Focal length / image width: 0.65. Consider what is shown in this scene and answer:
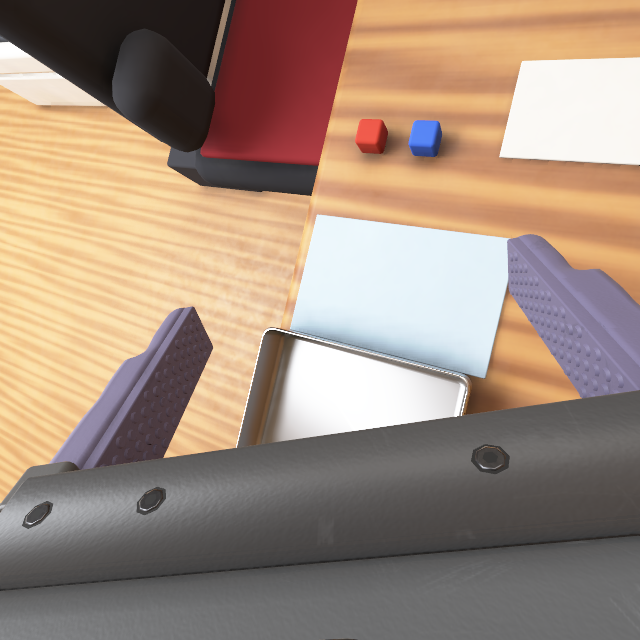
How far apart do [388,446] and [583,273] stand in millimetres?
80

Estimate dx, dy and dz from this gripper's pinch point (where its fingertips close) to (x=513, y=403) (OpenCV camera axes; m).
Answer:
(0.175, 0.087, 0.249)

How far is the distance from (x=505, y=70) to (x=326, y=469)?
1.642ft

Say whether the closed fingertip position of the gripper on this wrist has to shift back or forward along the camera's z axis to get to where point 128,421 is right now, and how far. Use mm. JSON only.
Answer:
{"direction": "back", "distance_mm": 43}

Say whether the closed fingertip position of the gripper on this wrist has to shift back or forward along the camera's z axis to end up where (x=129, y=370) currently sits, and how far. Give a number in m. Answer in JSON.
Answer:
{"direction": "back", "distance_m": 0.026}

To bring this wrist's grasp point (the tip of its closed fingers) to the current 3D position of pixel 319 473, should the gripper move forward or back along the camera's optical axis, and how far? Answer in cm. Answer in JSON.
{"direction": "back", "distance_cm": 9.1}

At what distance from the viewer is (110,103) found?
2.147 feet

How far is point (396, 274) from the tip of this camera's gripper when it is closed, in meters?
0.313

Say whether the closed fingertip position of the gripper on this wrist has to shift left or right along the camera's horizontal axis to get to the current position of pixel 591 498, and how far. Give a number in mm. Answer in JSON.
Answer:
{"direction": "right", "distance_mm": 22}

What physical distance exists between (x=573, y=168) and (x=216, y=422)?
129.1cm

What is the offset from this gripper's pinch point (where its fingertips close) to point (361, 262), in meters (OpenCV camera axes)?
(0.037, -0.056, 0.318)

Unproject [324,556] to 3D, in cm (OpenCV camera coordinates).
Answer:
(0.1, 2.9, 5.2)

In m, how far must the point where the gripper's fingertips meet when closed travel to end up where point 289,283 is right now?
1.236

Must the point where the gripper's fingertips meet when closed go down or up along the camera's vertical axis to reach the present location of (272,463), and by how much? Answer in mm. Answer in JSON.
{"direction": "down", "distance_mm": 30}

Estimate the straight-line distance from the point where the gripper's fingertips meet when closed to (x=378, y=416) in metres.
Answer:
0.319

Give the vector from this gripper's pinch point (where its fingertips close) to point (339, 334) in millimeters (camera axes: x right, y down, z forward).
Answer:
(12, 24, 320)

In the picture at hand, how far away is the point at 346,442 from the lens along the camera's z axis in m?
0.065

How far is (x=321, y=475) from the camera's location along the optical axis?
0.061 metres

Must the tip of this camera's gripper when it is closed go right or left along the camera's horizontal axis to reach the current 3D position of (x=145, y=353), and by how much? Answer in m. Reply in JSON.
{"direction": "left", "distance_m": 0.064}

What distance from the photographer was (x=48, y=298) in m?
1.825
